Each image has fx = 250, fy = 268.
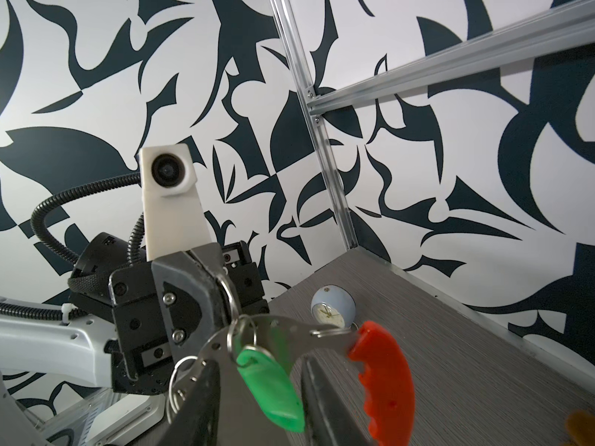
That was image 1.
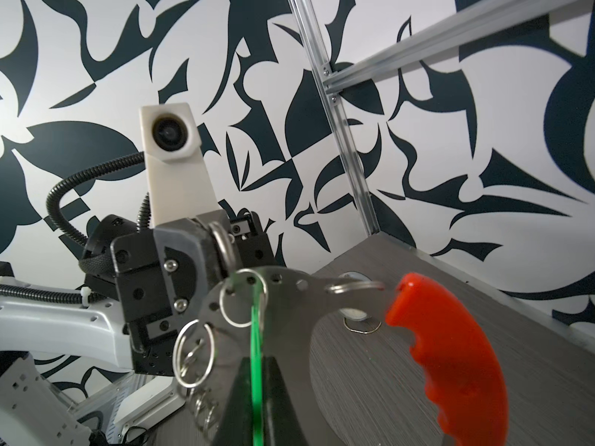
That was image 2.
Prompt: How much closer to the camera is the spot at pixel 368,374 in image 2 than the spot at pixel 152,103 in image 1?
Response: 8 cm

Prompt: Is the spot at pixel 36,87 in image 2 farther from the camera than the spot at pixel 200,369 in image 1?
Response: Yes

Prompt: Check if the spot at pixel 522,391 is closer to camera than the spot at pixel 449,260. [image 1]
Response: Yes

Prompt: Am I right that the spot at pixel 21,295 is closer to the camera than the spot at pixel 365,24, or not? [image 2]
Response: Yes

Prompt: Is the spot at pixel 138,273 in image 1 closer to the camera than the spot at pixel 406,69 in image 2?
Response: Yes

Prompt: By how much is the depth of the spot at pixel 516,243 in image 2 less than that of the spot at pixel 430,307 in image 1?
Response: 9 cm

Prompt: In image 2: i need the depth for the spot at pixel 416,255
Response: 63 cm

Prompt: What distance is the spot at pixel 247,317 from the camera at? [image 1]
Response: 10 cm

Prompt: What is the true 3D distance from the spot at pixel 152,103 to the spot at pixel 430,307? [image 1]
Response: 72 cm

